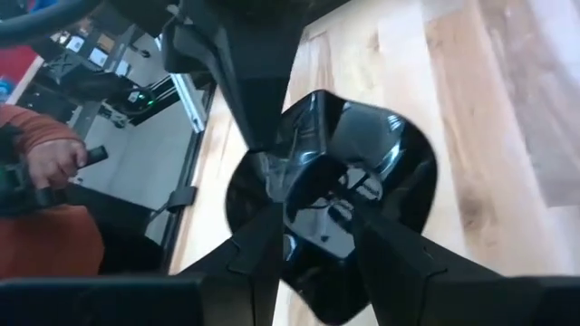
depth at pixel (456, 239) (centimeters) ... 18
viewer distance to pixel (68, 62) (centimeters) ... 53
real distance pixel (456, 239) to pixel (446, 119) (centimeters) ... 9
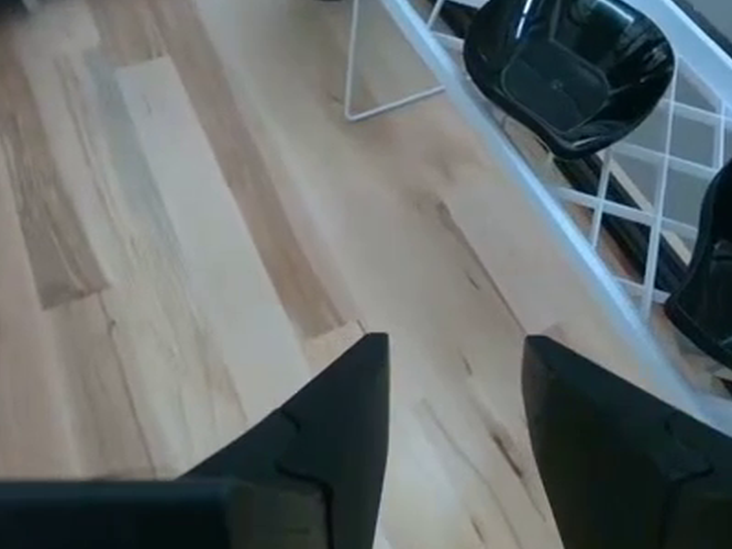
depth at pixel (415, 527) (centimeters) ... 32
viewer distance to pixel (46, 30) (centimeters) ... 48
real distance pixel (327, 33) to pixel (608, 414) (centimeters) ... 48
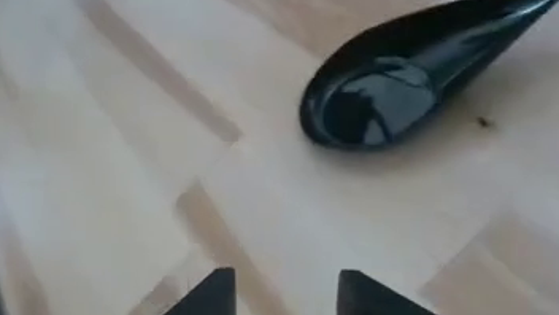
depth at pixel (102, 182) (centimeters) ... 26
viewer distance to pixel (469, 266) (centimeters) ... 16
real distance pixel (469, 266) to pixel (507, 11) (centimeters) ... 8
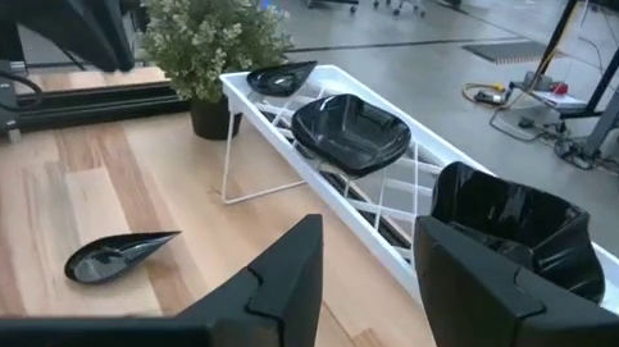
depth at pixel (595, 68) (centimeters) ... 337
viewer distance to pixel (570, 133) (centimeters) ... 279
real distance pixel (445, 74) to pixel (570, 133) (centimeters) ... 109
